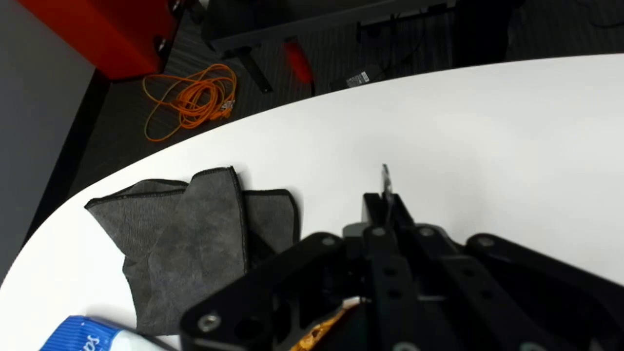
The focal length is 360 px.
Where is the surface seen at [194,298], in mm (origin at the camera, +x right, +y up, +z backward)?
(-104, -105, -310)

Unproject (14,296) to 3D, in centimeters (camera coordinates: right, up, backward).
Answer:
(-35.6, -14.1, -42.5)

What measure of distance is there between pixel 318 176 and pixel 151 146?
1.393m

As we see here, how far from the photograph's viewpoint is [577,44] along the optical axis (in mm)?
1096

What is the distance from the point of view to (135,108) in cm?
169.6

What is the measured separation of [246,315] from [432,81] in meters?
0.339

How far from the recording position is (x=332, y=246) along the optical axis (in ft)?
0.384

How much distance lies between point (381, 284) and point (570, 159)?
11.17 inches

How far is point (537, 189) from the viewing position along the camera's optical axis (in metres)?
0.294

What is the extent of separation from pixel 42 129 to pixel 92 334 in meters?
1.523

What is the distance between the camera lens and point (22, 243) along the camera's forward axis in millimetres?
1400

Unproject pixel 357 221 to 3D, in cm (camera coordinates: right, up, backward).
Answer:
(3.9, -4.1, -33.1)

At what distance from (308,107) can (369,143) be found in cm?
8.9

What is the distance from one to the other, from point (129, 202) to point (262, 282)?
0.347 m

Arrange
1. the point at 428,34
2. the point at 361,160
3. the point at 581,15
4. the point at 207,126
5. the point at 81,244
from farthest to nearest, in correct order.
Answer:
the point at 207,126 → the point at 428,34 → the point at 581,15 → the point at 81,244 → the point at 361,160

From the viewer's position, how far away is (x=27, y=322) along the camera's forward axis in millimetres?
401

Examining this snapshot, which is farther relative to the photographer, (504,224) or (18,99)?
(18,99)

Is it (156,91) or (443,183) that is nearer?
(443,183)

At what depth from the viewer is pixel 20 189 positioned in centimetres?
140.2

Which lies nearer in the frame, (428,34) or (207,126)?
(428,34)

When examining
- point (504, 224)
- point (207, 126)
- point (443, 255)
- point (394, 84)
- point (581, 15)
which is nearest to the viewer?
point (443, 255)

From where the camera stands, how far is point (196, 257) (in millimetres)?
331

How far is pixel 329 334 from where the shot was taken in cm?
8.5
